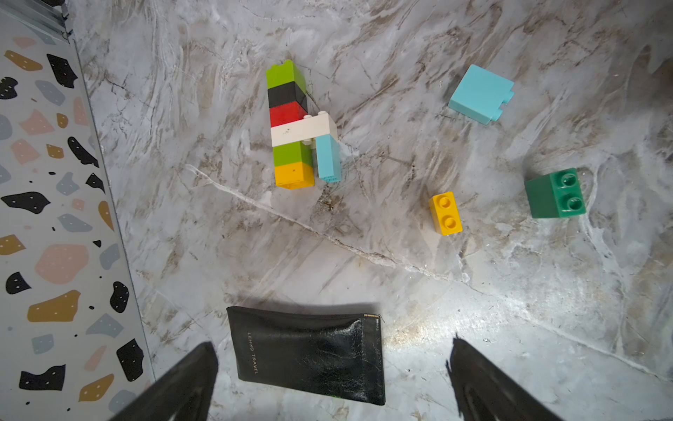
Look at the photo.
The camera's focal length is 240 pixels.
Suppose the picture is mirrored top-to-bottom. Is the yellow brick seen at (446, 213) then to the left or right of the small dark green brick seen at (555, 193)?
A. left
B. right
A

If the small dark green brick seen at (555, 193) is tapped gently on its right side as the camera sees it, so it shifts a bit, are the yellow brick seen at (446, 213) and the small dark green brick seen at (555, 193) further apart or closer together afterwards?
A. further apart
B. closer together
B

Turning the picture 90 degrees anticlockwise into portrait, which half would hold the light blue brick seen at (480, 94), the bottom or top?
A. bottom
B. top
B

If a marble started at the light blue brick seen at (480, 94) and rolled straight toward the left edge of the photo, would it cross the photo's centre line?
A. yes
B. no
A

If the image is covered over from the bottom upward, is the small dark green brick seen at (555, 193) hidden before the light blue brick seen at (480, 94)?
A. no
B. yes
B

